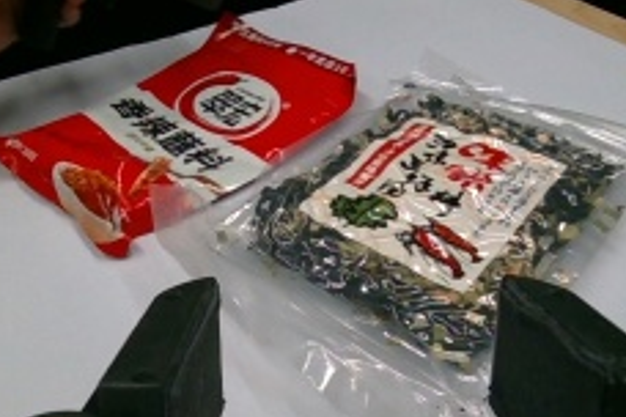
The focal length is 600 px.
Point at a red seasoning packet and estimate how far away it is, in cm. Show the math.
Pixel: (199, 127)
Edges: (48, 198), (331, 58)
Size in the image = √((331 − 48)² + (198 − 58)²) = 316 px
Physical size ≈ 21.3 cm
Depth = focal length × physical size / size in the image = 600 × 21.3 / 316 = 40.4 cm
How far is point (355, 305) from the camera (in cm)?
27.5
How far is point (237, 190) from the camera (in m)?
0.356
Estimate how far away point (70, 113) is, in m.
0.430
